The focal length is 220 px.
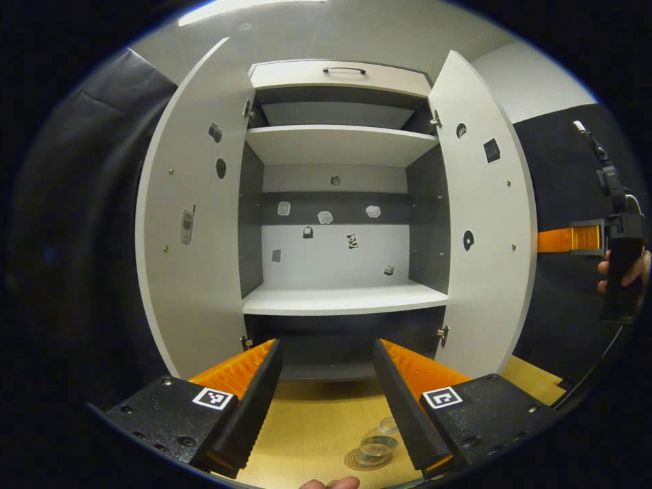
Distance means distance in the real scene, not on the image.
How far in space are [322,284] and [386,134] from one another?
1.704 ft

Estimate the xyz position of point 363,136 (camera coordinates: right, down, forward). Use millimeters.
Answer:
(93, -304, 473)

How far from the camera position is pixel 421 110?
475mm

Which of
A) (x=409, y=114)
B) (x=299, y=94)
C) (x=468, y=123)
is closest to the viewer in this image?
(x=468, y=123)

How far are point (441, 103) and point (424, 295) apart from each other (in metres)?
0.541

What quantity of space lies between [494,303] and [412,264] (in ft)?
1.325

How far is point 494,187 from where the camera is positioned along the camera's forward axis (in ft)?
0.882

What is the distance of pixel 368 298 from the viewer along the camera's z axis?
1.648ft

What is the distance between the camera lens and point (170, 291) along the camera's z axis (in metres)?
0.188

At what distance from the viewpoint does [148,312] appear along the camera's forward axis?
151mm

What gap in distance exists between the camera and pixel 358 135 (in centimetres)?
46.7

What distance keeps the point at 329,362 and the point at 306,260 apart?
0.359m

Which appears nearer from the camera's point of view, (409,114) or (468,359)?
(468,359)

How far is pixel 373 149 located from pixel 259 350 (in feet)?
1.961

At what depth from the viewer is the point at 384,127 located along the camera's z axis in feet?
2.158

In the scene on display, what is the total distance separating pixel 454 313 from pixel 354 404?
1.330ft

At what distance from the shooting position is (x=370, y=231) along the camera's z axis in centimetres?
69.3

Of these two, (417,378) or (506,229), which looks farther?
(506,229)

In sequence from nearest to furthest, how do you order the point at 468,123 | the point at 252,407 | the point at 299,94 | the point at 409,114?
the point at 252,407, the point at 468,123, the point at 299,94, the point at 409,114

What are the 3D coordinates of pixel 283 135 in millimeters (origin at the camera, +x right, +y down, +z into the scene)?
(-103, -302, 461)

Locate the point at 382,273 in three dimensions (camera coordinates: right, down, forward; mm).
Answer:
(188, 109, 704)

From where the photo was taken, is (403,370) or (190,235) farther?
(190,235)

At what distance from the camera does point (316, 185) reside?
68.2 cm
